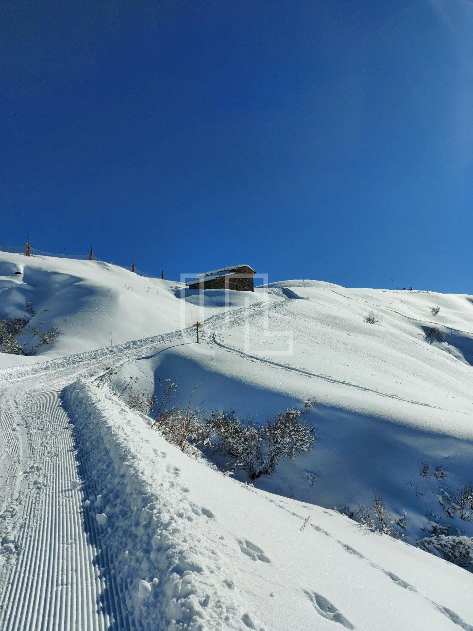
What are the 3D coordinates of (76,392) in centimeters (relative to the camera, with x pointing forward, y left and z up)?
(690, 365, -175)

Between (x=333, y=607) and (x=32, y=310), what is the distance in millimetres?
25449

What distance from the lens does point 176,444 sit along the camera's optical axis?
5.76 metres

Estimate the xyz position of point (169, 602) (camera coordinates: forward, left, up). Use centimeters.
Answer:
(173, 38, -164)

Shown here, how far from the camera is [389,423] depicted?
25.3 feet

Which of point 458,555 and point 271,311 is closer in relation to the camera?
point 458,555

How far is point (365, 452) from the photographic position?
7102mm

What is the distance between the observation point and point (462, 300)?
191 feet

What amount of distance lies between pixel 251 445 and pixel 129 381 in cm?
492

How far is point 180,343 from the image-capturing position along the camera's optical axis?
48.1 ft

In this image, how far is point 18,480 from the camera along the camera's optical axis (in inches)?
128

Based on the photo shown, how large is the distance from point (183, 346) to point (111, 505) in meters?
11.0

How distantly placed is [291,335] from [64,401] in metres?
14.3

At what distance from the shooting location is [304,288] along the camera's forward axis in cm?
4403

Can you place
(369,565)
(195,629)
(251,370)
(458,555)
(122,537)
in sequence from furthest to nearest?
(251,370) → (458,555) → (369,565) → (122,537) → (195,629)

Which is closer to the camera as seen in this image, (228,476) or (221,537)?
(221,537)

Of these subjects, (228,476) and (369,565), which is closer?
(369,565)

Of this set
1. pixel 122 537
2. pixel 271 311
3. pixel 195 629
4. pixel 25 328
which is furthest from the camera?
pixel 271 311

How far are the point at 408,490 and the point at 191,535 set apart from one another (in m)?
5.87

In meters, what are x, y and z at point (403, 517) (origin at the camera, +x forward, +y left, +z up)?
(5.64, -3.13, -3.76)

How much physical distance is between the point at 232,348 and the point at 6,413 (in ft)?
31.8

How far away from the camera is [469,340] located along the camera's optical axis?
29.5 metres

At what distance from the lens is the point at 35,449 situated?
405 centimetres
